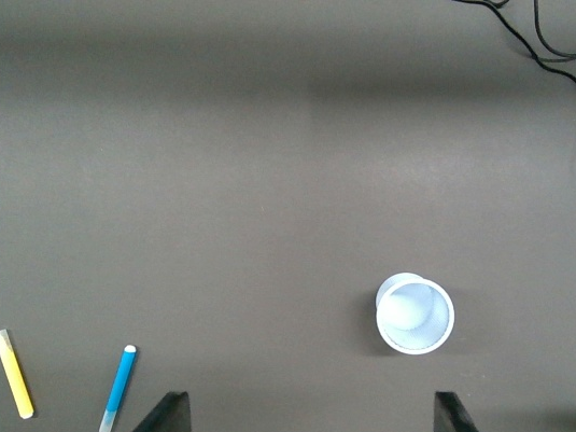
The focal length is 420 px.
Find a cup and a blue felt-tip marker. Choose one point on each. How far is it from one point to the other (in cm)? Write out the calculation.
Cup: at (416, 312), depth ≈ 57.3 cm
Blue felt-tip marker: at (130, 350), depth ≈ 58.8 cm
Offset across the image ≈ 40.5 cm
Depth offset = 58.8 - 57.3 = 1.5 cm
Straight-line distance = sqrt(offset across the image^2 + depth offset^2) = sqrt(40.5^2 + 1.5^2) = 40.5 cm
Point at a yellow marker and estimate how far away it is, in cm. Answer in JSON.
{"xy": [25, 409], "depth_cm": 59.5}
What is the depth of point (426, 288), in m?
0.56
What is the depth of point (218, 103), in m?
0.57
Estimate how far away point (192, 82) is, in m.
0.57
